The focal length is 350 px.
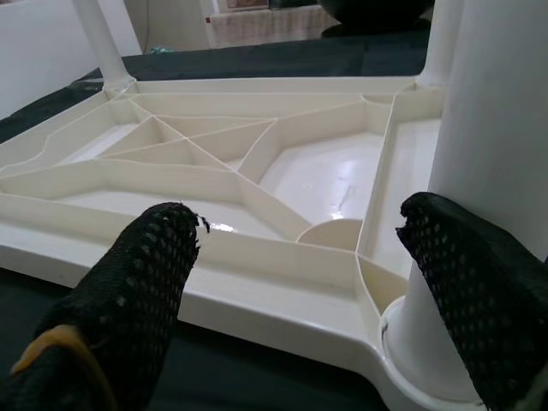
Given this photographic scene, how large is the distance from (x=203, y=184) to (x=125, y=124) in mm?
234

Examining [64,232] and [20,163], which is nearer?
[64,232]

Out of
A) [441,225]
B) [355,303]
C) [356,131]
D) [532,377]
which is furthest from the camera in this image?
[356,131]

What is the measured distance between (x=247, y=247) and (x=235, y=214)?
69mm

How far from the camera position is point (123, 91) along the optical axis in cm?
46.0

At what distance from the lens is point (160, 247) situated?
0.249 feet

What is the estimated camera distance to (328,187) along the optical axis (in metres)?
0.252

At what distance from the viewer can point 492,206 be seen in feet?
0.259

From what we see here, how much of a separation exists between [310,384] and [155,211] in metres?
0.102

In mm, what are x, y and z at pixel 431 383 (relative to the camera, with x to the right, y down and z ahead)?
(50, 59, 112)

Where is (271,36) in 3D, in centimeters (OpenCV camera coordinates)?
(-1.2, -47.5, 101.1)

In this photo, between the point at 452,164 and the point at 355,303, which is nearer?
the point at 452,164

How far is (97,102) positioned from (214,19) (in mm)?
693

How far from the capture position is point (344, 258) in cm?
15.5

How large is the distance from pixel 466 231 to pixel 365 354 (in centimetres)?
7.9

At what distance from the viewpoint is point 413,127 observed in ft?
0.995

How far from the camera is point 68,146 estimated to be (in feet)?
1.215

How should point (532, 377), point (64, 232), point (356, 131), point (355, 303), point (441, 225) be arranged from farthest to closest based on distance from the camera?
point (356, 131), point (64, 232), point (355, 303), point (441, 225), point (532, 377)

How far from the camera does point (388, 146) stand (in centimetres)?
27.1

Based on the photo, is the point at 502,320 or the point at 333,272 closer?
the point at 502,320

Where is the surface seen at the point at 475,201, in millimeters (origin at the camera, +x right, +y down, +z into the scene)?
(47, 0, 81)

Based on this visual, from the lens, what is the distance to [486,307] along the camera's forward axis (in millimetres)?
64

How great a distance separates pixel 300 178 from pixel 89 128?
10.94 inches
